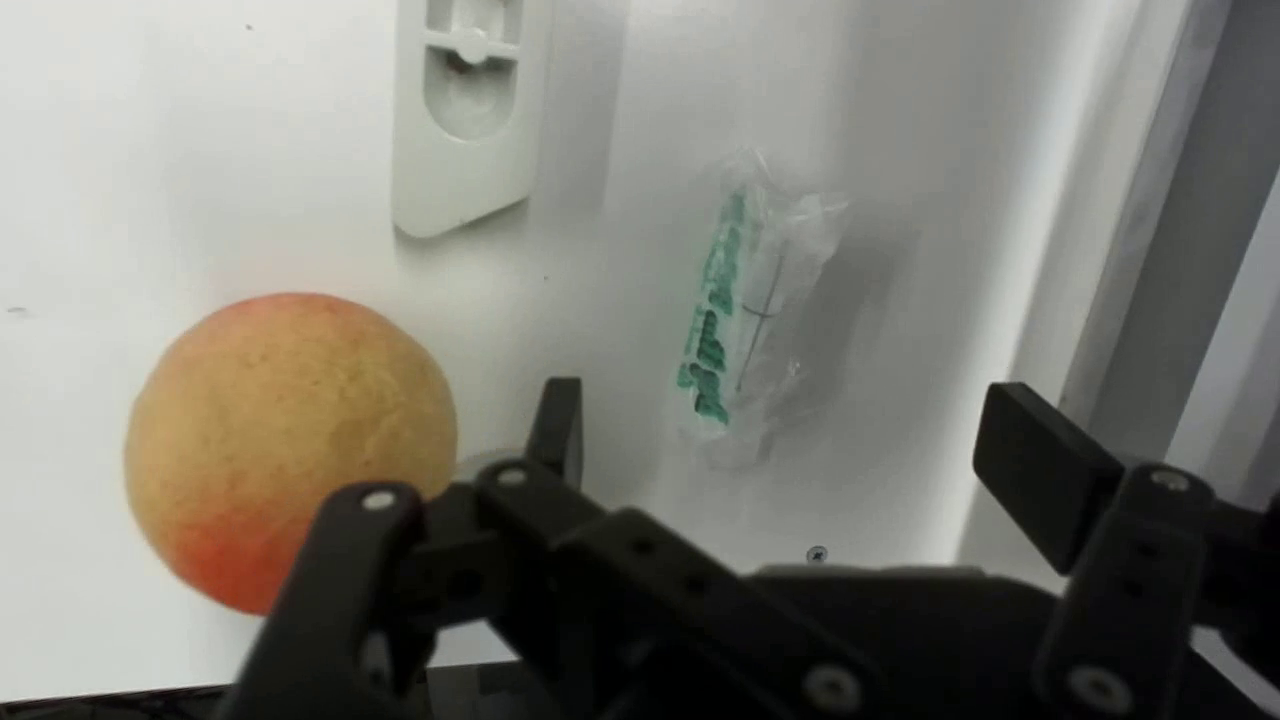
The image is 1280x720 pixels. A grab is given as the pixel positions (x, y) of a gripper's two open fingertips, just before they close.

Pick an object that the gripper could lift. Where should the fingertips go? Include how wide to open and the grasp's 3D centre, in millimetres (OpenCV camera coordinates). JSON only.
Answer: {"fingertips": [[122, 511], [459, 368]], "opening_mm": 85, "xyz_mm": [-82, 18, 170]}

